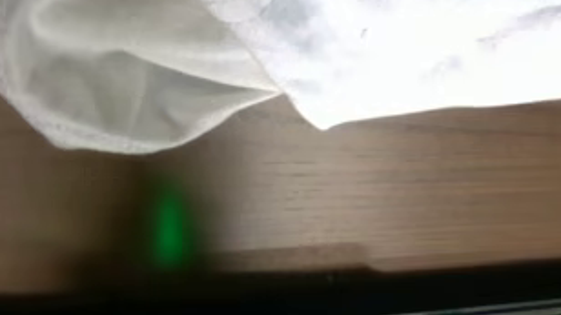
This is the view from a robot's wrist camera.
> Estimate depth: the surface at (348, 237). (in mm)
249
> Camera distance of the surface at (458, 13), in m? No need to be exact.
0.10
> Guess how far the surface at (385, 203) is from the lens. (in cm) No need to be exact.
23
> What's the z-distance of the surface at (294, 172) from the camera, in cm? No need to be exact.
21
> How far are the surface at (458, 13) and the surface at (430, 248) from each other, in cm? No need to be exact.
18
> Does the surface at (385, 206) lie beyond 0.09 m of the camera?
yep
